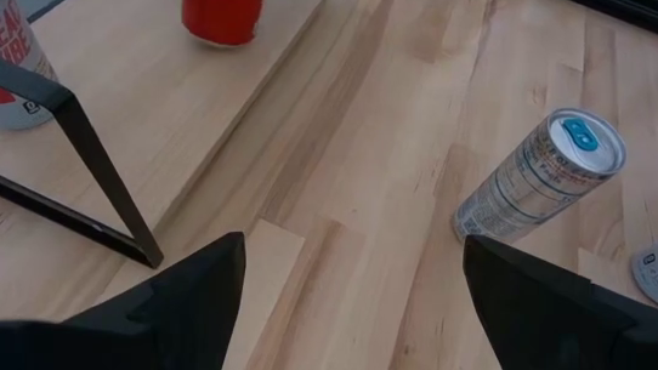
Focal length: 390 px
The spot at 605,87 sits 20 inches from the camera.
The spot at 438,250 sits 13 inches from the camera.
The spot at 21,124 sits 11 inches from the camera.
The spot at 293,348 sits 11 inches from the camera.
